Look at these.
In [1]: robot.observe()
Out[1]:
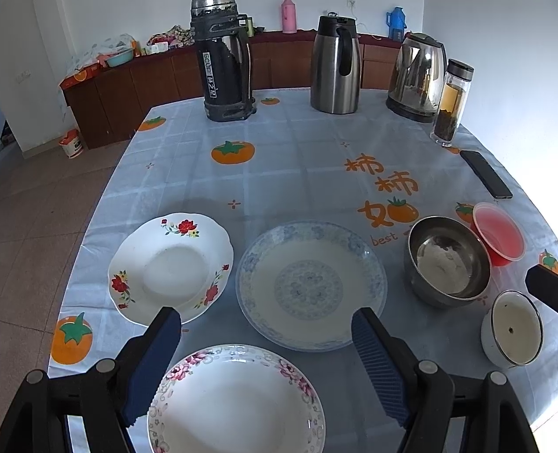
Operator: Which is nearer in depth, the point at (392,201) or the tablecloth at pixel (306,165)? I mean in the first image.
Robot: The point at (392,201) is closer.
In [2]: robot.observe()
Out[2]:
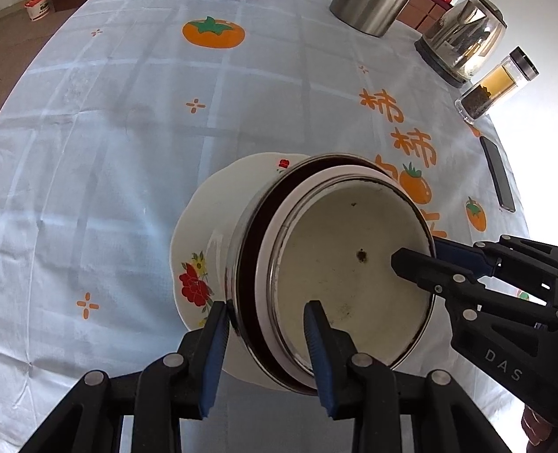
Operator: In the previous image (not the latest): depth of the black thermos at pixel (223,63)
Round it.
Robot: 53 cm or so.
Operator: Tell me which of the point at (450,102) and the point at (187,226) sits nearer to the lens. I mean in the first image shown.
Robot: Pretty sure it's the point at (187,226).
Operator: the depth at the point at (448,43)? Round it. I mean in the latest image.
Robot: Estimated at 42 cm.
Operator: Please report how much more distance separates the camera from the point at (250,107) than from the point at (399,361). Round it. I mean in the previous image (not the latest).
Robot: Estimated 56 cm.
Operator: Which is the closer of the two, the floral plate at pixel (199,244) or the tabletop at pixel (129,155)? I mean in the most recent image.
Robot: The floral plate is closest.
